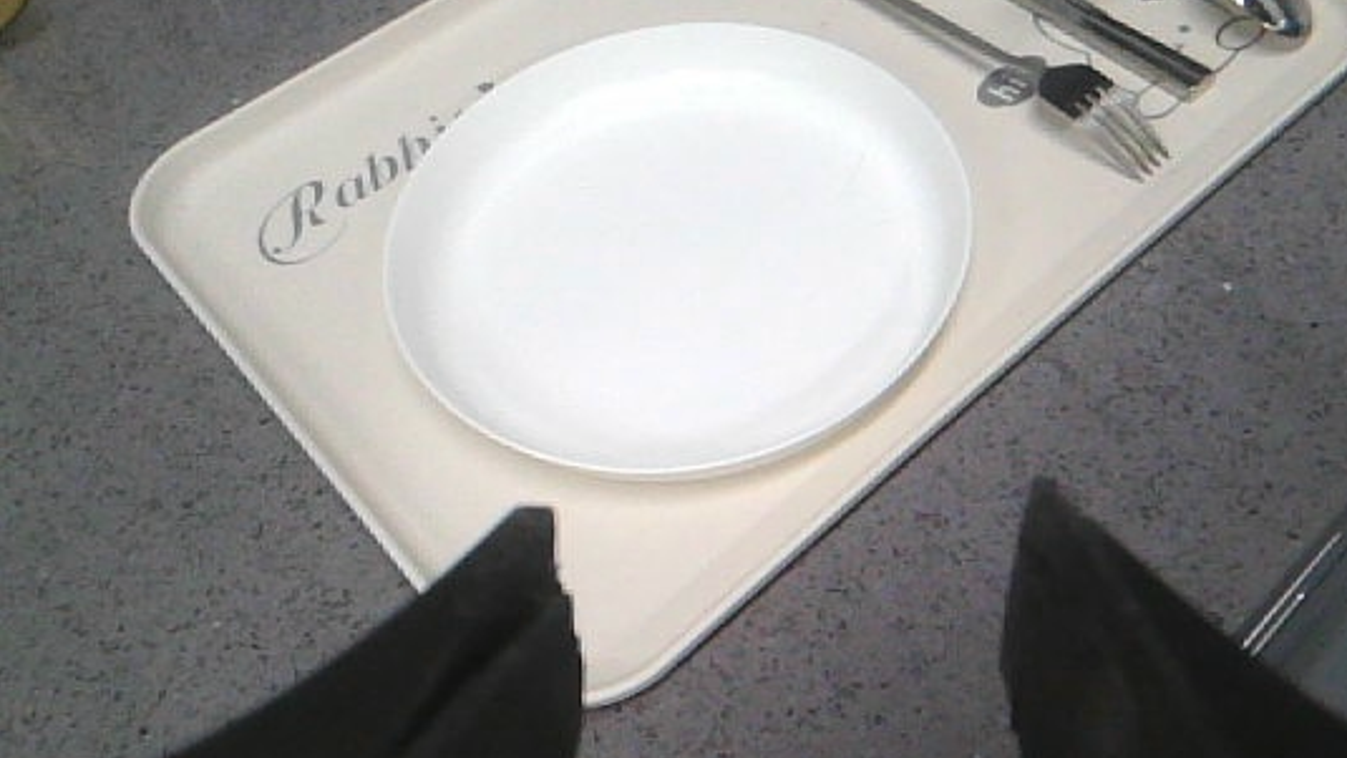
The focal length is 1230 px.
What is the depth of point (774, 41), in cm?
44.1
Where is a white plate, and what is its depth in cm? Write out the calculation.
Location: (681, 248)
Edge pixels: (387, 264), (968, 236)
Size in pixels = sqrt((968 - 387)^2 + (264 - 236)^2) = 582 px
Actual size: about 18.1 cm
Distance from the camera = focal length * actual size / size in pixels = 1230 * 18.1 / 582 = 38.3 cm
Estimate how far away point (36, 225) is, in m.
0.433
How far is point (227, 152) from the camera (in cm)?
44.1
